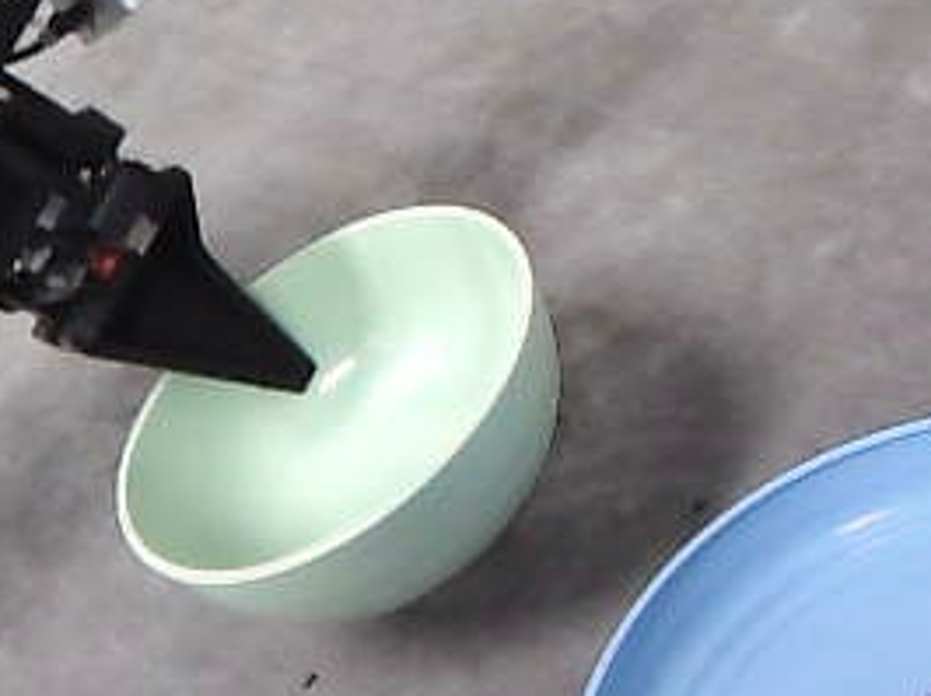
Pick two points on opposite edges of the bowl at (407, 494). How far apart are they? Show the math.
Physical span: about 12.8 cm
Edges: (199, 592), (524, 255)
Apparent span = sqrt((524 - 199)^2 + (592 - 255)^2) = 468 px
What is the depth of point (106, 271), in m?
0.436
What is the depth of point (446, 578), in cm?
45.4
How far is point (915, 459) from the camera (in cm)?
38.3
